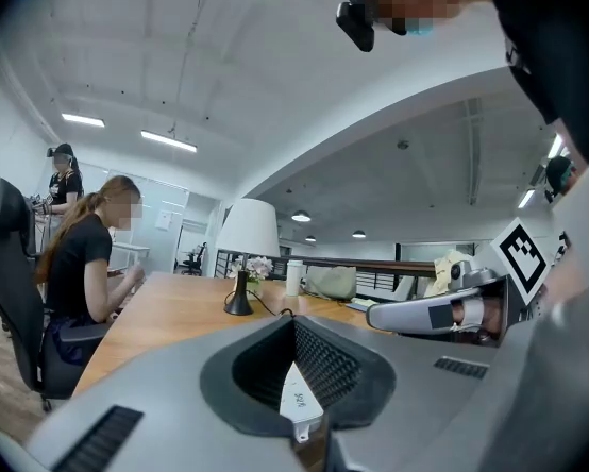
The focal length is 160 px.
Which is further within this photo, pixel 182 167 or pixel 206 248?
pixel 206 248

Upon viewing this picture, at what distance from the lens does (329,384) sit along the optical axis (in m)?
0.066

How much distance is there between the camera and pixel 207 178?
4088mm

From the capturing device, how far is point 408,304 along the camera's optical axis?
0.113 metres

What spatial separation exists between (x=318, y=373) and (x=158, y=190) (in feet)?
15.350

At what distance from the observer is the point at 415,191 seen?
329.5 cm

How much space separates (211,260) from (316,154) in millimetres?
4049

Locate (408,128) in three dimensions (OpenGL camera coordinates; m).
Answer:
(1.678, 1.598, -1.802)

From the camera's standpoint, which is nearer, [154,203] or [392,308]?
[392,308]

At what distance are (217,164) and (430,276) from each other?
5094 mm

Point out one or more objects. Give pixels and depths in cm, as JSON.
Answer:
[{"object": "lamp", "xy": [248, 230], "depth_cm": 44.6}]

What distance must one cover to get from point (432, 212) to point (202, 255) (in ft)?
23.796

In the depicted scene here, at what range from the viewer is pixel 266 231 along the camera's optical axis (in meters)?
0.473

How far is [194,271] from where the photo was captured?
4.687 metres

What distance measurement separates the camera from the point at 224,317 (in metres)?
0.413

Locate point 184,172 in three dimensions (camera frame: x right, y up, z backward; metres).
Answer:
(-2.888, 1.665, -3.592)

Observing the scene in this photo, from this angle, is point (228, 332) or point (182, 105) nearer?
point (228, 332)

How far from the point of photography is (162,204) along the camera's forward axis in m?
3.227
